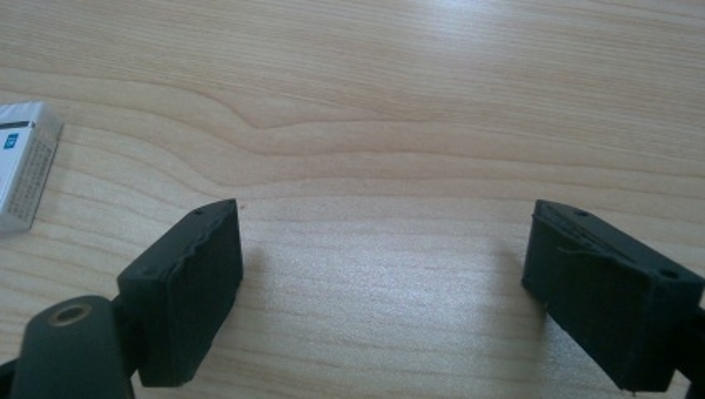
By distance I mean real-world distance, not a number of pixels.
Point (69, 185) and point (378, 368) sit about 11.3 centimetres from each other.
The distance separating point (592, 59) and point (448, 153) is roughly 7.9 centimetres.
The camera depth at point (592, 59) is 14.4 centimetres.
From the viewpoint, point (69, 185) is farther than point (378, 368) by approximately 2.5 centimetres.
Point (32, 211) lies at roughly 11.0 centimetres from the camera.
The range from the camera to point (448, 153) is 12.3 centimetres.
